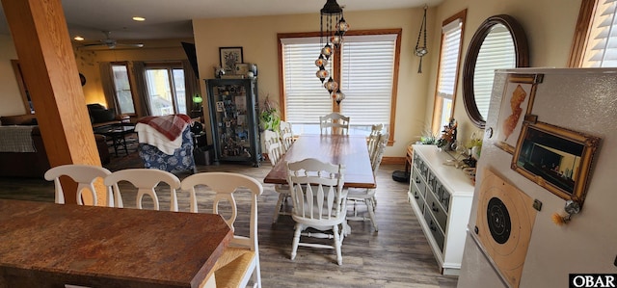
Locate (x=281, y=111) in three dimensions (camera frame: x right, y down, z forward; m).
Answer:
(-0.46, -0.56, 4.50)

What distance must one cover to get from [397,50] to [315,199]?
2.80 meters

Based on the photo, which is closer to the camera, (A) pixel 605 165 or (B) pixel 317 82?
(A) pixel 605 165

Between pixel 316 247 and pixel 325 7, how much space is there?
79.4 inches

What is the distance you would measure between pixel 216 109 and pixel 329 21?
2.29m

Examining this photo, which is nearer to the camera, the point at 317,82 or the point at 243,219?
the point at 243,219

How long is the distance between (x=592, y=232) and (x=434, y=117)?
3.24 m

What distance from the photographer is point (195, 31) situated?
4297mm

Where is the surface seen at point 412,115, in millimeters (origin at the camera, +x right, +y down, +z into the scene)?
(1643, -458, 4141)

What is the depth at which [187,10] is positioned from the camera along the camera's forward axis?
363 centimetres

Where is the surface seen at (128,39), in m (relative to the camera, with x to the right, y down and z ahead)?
(-4.60, -2.66, 6.68)

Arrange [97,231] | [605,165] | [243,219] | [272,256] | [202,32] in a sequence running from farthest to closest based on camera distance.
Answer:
1. [202,32]
2. [243,219]
3. [272,256]
4. [97,231]
5. [605,165]

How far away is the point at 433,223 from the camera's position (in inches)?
88.4

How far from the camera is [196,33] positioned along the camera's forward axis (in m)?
4.31

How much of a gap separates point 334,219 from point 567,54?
173 centimetres

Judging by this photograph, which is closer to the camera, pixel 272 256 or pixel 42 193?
pixel 272 256

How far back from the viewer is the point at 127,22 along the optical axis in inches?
171

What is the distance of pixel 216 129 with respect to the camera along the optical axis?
4.46 metres

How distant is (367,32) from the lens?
387 centimetres

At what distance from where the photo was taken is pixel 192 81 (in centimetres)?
690

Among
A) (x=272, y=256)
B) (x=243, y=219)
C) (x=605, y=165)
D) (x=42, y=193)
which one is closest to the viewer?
(x=605, y=165)

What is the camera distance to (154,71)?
7.23 metres

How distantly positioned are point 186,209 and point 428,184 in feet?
8.62
